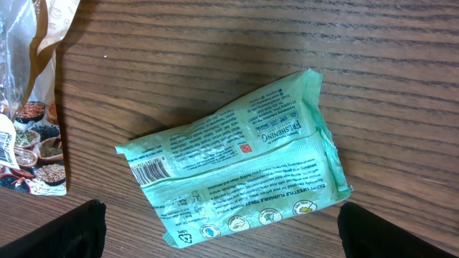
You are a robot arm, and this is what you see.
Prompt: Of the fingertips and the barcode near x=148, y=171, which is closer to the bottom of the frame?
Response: the fingertips

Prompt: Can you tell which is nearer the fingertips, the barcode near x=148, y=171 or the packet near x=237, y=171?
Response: the packet

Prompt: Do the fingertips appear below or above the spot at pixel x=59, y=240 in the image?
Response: above

